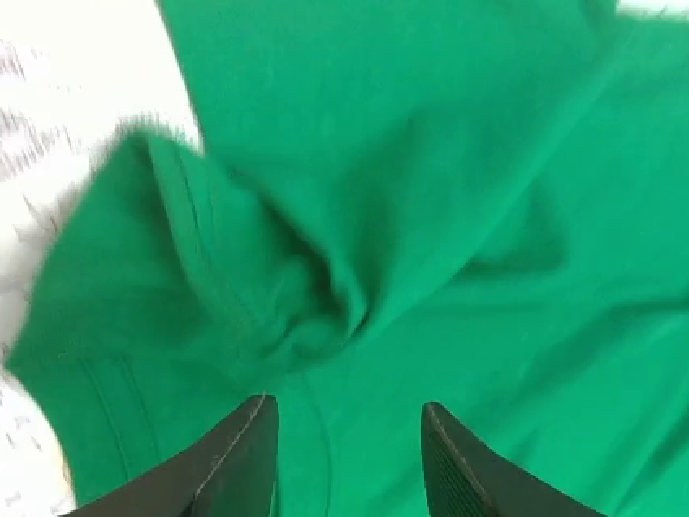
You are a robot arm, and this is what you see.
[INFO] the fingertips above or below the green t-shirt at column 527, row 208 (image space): Below.
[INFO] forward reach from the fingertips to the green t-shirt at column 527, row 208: 11.4 centimeters.
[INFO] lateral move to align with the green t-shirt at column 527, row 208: Right: 6.9 centimeters.
